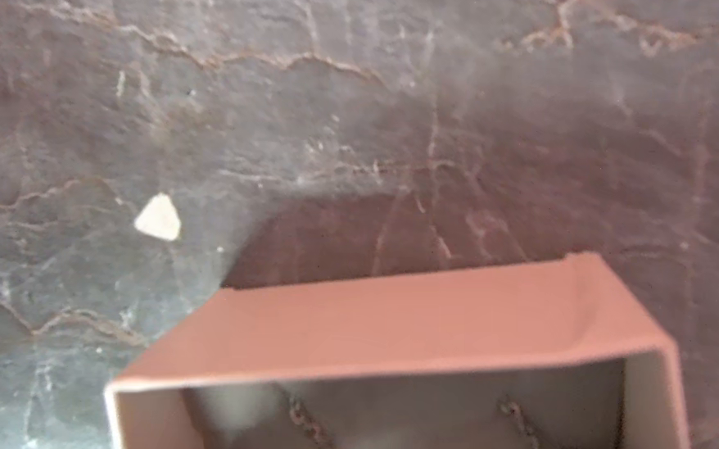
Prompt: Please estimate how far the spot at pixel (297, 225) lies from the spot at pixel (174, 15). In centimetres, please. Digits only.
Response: 4.2

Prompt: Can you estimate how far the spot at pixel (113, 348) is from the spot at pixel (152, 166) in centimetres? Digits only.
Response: 3.6

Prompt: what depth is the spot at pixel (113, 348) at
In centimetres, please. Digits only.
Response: 11.7

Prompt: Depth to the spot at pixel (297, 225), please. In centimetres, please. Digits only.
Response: 10.5

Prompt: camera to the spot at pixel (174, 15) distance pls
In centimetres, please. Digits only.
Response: 10.0

